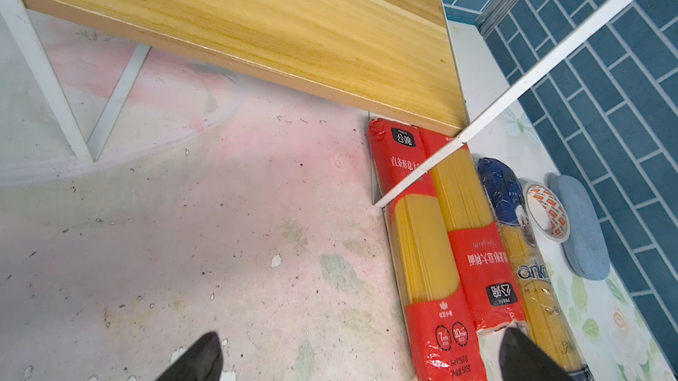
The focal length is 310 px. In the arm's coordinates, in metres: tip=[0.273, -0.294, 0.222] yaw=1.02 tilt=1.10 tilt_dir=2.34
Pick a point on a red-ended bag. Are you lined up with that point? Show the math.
Red-ended bag: pixel (443, 340)
Going straight down, the gripper lands at: (246, 359)
Error right in the picture ≈ 0.174 m
Error up in the picture ≈ 0.014 m
Picture right, in the arm's axes = (cos(yaw), sin(yaw)) = (cos(1.02), sin(1.02)) = (0.523, 0.852)
Picture up, in the arm's axes = (-sin(yaw), cos(yaw)) = (-0.852, 0.523)
Move = error right * picture right + error up * picture up = 0.174 * (0.523, 0.852) + 0.014 * (-0.852, 0.523) = (0.079, 0.156) m
Target = tip + move = (0.273, -0.294) + (0.079, 0.156) = (0.352, -0.138) m
Distance to move = sqrt(0.079^2 + 0.156^2) = 0.175 m
Lined up (within 0.02 m)? 0.175 >= 0.02, so no
